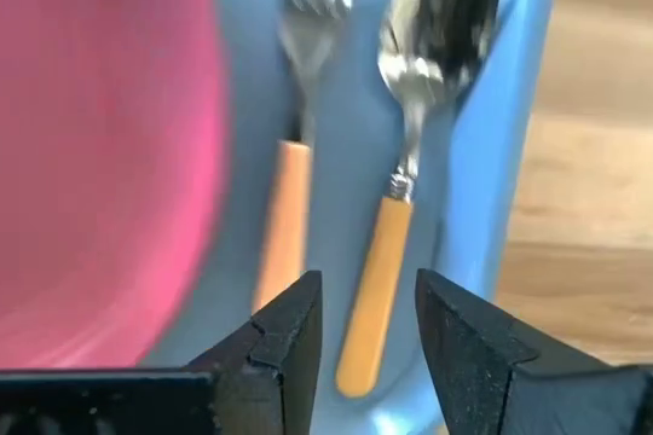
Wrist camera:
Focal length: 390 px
<question>Can the camera see the spoon right now?</question>
<answer>Yes.</answer>
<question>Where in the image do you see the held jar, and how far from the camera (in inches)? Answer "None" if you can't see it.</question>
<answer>None</answer>
